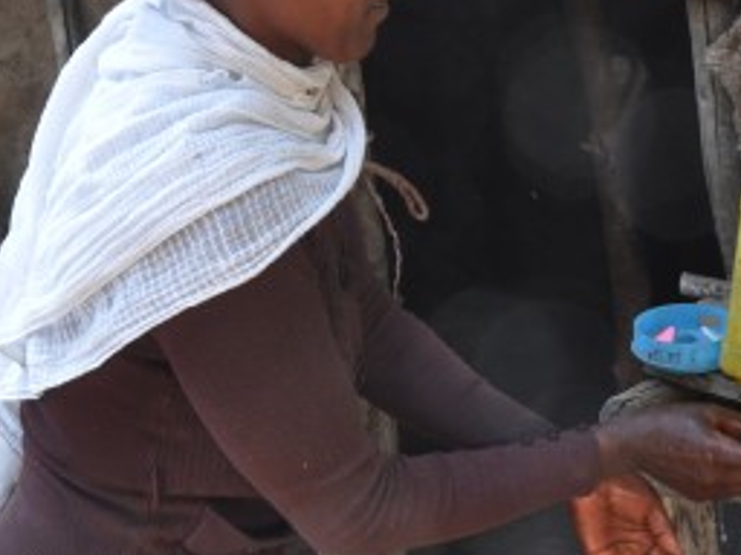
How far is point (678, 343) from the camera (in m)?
2.543
